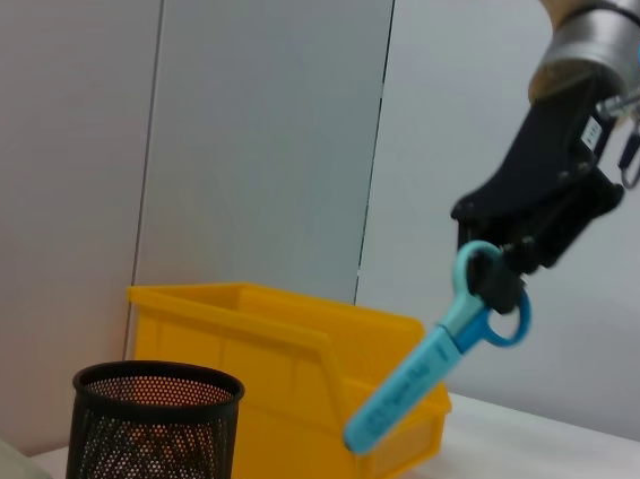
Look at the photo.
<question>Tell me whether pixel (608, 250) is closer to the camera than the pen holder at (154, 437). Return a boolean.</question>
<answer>false</answer>
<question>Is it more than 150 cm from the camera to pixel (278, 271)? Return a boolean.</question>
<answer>false</answer>
